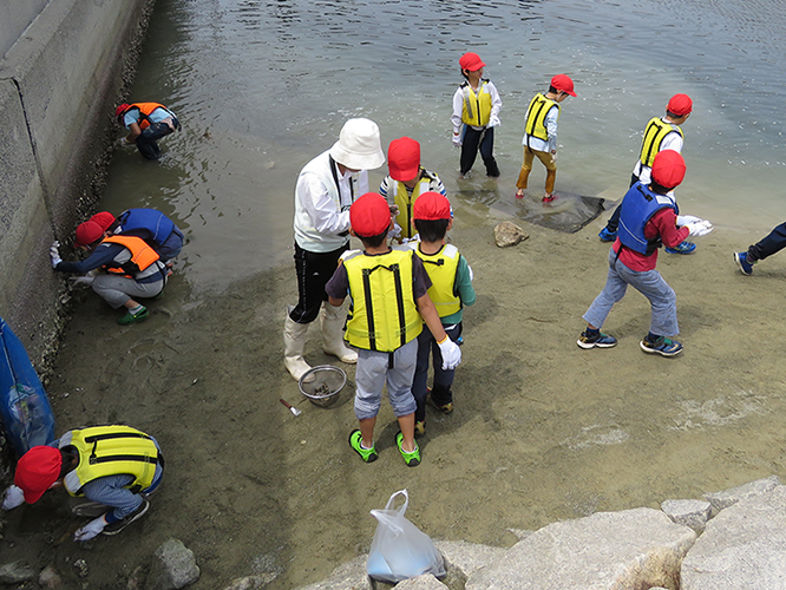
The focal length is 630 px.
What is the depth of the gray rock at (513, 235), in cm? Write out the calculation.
Endpoints: (493, 234), (528, 234)
True span ~ 38.6 cm
Span in pixels = 528 - 493 = 35 px
Depth = focal length * true span / span in pixels = 630 * 38.6 / 35 = 694.8 cm
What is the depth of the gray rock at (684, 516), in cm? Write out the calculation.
Endpoints: (660, 503), (705, 525)
True span ~ 25.9 cm
Span in pixels = sqrt((705 - 660)**2 + (525 - 503)**2) = 50 px
Depth = focal length * true span / span in pixels = 630 * 25.9 / 50 = 326.3 cm
